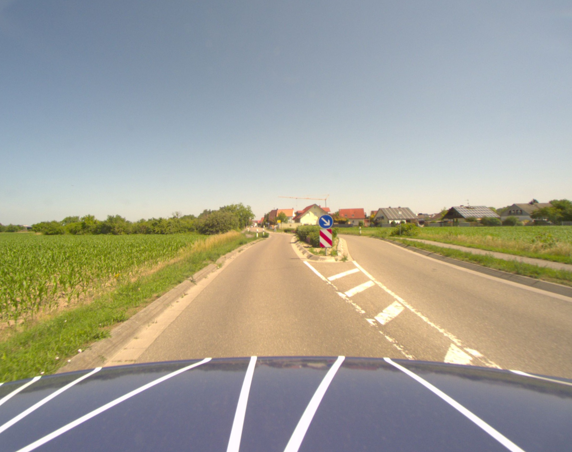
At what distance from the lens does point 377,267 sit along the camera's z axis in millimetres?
9841

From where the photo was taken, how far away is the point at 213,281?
7.81 meters

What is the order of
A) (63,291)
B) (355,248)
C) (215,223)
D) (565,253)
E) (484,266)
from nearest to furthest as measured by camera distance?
(63,291), (484,266), (565,253), (355,248), (215,223)

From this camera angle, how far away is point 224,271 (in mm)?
9667

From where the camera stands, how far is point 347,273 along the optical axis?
869 centimetres

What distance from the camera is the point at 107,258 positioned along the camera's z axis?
44.1ft

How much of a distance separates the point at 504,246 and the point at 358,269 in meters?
12.5

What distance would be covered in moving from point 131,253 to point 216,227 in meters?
52.5

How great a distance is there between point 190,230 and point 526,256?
231 feet

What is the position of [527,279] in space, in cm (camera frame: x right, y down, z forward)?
(604, 135, 741)

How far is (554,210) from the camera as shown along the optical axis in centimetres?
8761

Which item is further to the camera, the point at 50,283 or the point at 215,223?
the point at 215,223

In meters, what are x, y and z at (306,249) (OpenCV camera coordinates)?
(1.10, 1.40, 15.71)

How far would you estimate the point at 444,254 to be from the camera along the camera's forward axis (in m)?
12.5

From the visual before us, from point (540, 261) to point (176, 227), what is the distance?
7272cm

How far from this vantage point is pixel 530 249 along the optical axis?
14484 mm

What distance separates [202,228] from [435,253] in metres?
66.7

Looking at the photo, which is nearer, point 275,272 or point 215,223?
point 275,272

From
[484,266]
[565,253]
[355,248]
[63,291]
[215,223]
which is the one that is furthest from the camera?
[215,223]

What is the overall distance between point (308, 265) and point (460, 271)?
16.4 ft

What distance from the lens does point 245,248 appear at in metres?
18.6

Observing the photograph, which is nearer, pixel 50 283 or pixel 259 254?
pixel 50 283

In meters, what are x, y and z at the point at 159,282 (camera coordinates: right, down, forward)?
(-3.71, 1.63, 7.11)
